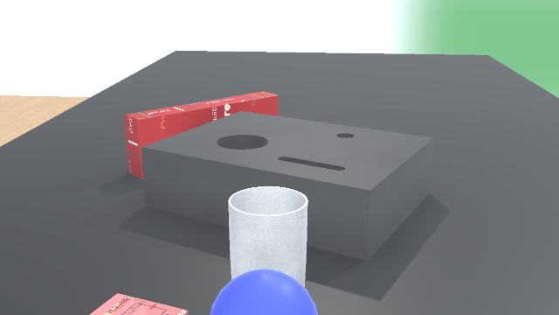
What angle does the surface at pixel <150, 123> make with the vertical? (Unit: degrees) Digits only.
0
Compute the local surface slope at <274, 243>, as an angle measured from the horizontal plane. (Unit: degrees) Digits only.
90
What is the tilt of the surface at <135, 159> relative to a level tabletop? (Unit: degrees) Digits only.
90
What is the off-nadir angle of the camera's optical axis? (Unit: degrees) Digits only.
72
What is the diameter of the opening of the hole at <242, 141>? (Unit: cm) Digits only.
5
